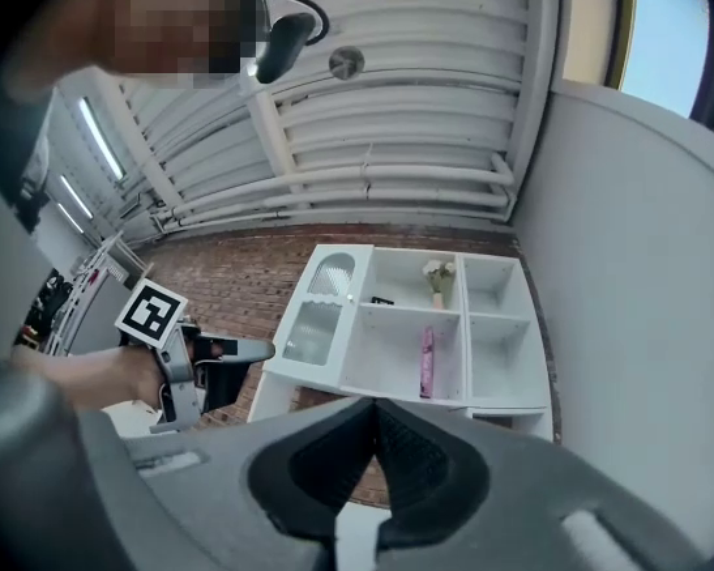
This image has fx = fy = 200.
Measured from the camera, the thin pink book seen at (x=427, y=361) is 0.6 m away.
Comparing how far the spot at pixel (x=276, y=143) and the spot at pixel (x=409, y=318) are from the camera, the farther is the spot at pixel (x=276, y=143).
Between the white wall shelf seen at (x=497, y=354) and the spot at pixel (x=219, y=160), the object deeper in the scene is the spot at pixel (x=219, y=160).
